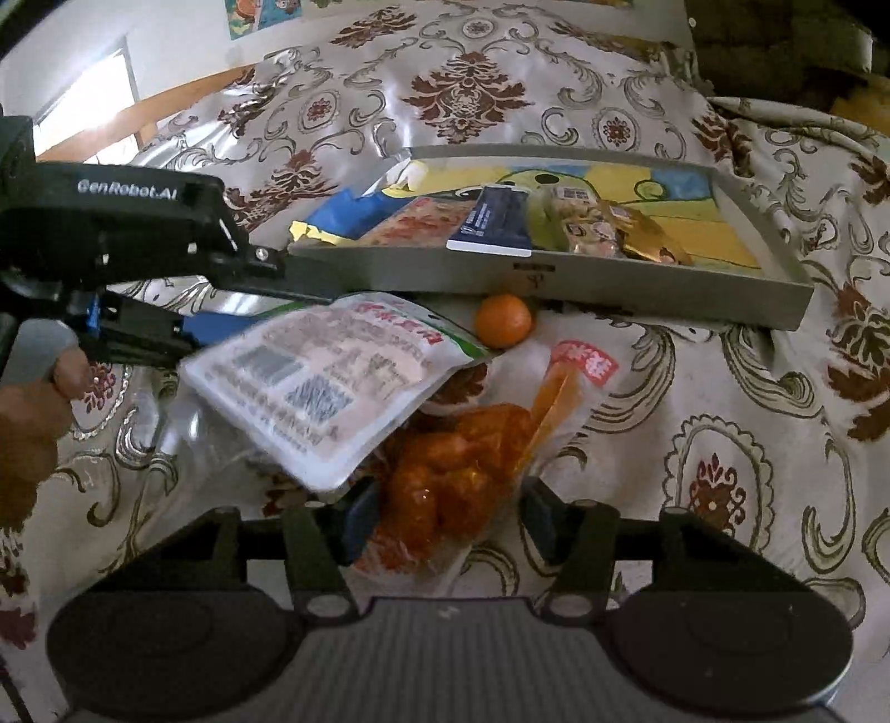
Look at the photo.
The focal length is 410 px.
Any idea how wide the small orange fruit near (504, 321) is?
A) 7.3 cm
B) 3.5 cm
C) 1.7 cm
B) 3.5 cm
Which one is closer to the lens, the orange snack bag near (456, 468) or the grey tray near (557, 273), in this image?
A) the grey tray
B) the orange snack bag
B) the orange snack bag
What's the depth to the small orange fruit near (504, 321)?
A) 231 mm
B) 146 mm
A) 231 mm
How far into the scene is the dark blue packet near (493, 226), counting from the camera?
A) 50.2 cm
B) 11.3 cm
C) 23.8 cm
C) 23.8 cm
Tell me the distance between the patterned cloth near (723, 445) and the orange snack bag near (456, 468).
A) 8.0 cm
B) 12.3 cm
B) 12.3 cm
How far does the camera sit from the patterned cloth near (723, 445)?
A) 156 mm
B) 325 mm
A) 156 mm
